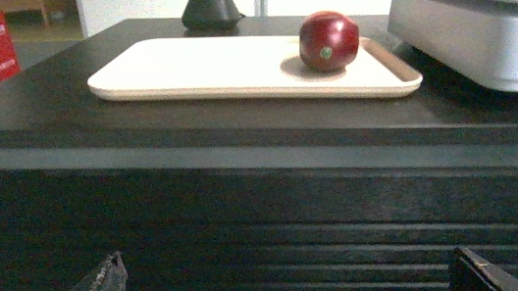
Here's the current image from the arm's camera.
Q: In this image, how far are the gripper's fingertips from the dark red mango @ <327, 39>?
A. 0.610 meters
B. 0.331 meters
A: B.
